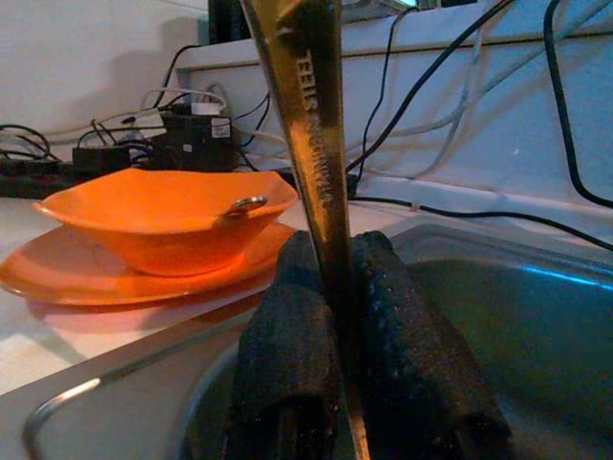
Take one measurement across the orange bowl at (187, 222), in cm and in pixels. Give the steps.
Actual size ≈ 13.3 cm
Edges: (57, 220), (267, 224)
Size in the image = √((267 - 57)² + (224 - 220)²) = 210 px
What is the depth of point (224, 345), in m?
0.202
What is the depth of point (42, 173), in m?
0.547
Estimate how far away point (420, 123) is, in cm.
48.5
